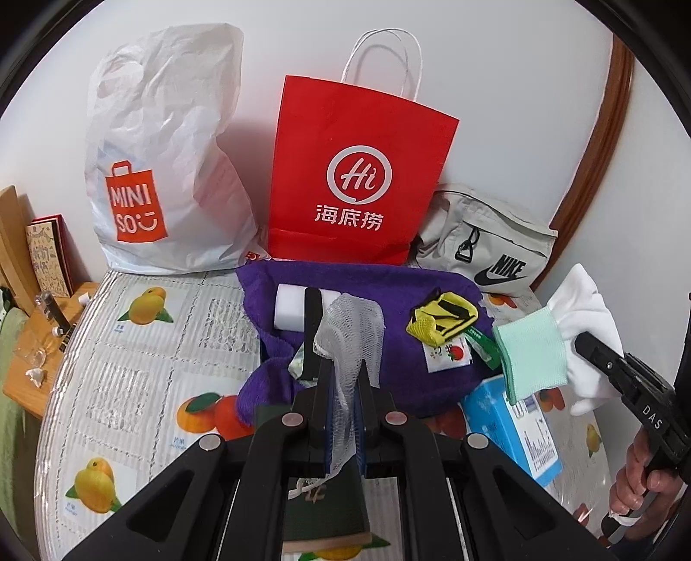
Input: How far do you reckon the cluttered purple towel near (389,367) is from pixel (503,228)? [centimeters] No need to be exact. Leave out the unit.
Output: 32
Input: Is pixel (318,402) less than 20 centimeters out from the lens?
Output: yep
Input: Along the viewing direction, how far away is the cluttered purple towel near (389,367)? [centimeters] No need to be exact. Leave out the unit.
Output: 31
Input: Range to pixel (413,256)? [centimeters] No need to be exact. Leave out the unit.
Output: 50
